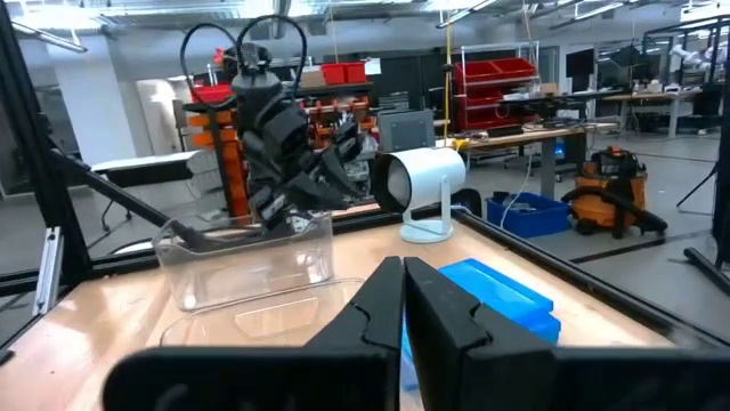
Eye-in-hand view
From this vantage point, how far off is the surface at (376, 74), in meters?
4.27 m
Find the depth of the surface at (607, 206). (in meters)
2.38 m
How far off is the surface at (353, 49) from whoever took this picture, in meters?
4.59 m
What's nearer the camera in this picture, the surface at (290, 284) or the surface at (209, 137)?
the surface at (290, 284)
